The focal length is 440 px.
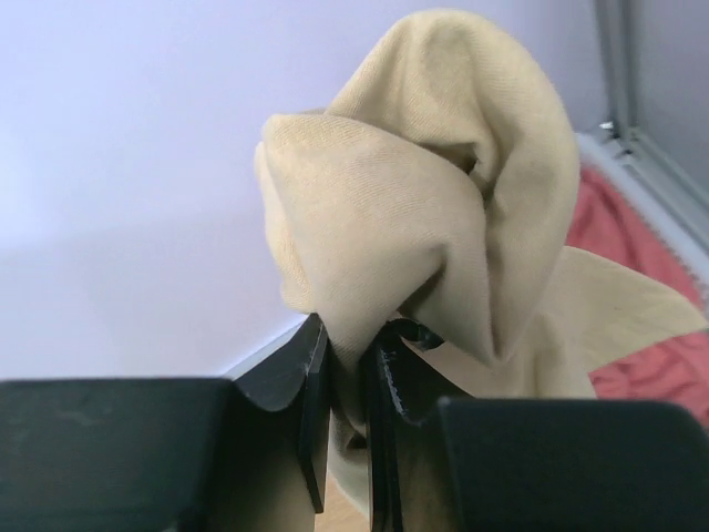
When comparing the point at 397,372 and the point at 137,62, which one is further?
the point at 137,62

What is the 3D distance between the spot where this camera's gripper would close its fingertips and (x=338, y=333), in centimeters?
4.0

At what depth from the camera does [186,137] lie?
38.5cm

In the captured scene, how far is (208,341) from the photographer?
0.68 m

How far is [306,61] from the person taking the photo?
1.198ft

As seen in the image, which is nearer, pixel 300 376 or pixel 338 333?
pixel 300 376

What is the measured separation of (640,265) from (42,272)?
60.4cm

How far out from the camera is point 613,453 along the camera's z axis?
31mm

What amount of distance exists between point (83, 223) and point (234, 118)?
7.27 inches

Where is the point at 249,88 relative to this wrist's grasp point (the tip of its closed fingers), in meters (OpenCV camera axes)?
(-0.088, -0.169, 0.218)

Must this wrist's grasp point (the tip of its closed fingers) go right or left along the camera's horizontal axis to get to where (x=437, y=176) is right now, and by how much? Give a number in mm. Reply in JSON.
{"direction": "right", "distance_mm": 24}

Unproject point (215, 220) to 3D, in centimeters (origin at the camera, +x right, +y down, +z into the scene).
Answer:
(-15.5, -5.0, 47.6)

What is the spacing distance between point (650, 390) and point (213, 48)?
47.2cm

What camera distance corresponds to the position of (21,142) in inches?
13.16

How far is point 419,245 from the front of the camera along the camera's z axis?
0.346 feet

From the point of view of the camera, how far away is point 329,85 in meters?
0.39

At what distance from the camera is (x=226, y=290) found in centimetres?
58.5

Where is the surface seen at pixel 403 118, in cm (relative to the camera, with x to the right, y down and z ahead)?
(1.4, -4.2, 12.4)

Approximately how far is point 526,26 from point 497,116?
371 millimetres

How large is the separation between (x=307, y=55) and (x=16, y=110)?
22.2 centimetres

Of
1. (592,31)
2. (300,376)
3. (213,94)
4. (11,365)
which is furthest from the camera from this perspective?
(11,365)

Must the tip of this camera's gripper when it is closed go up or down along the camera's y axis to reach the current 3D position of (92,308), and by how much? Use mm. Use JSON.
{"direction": "down", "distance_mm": 35}

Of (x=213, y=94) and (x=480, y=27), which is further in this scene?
(x=213, y=94)

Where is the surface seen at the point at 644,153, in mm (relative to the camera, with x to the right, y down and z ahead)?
(342, -133, 510)

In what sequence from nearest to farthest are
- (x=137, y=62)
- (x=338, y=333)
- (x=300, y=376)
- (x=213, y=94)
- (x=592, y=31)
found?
(x=300, y=376)
(x=338, y=333)
(x=137, y=62)
(x=213, y=94)
(x=592, y=31)

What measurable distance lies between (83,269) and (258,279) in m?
0.21

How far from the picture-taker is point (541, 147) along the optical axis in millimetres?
115
